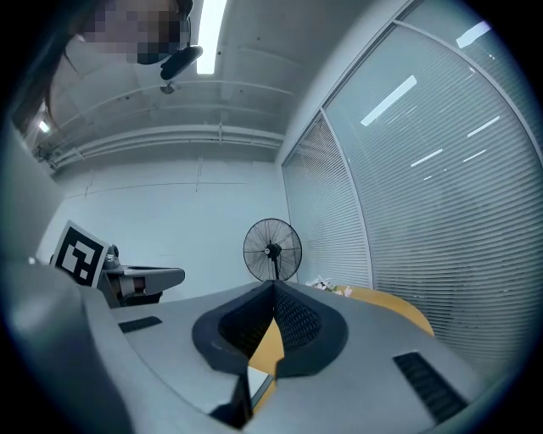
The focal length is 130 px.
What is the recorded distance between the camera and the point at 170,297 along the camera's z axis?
1298 mm

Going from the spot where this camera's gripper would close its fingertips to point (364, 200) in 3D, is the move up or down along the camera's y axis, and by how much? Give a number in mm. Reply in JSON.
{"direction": "up", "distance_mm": 172}

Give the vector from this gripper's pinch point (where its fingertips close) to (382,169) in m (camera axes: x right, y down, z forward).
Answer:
(0.702, -0.357, 0.544)

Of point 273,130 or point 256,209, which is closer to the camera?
point 256,209

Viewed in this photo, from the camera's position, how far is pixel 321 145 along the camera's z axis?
1.16m

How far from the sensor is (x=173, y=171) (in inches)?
67.66

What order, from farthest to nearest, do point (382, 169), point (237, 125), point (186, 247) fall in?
point (237, 125) > point (186, 247) > point (382, 169)

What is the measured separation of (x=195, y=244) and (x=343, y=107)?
2.30 metres

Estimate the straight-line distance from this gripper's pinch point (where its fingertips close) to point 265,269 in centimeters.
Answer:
149.7

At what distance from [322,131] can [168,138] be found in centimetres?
210.4

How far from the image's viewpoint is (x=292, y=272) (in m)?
1.39

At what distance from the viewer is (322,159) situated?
3.864ft

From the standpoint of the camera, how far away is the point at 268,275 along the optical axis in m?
1.47

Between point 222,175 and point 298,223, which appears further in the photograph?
point 222,175

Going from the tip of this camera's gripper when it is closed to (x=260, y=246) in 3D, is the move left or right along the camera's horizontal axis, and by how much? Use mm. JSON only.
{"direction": "left", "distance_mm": 152}

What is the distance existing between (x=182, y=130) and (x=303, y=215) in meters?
2.05

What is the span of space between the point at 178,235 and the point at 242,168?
148.0 centimetres

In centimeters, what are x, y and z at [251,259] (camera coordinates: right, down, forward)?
(-26.6, 50.9, 147.5)

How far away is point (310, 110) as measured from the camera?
1.25m

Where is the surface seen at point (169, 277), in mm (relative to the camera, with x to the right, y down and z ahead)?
(-166, 96, 159)

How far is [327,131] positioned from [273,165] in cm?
139.8

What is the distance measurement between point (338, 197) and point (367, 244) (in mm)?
454

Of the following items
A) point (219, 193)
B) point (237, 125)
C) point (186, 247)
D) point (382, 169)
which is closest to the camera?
point (382, 169)

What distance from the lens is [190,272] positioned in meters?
1.48

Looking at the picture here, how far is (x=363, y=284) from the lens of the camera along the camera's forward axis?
75.7cm

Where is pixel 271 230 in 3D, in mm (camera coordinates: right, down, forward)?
(-34, 168, 1550)

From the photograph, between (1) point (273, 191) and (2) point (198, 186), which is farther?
(1) point (273, 191)
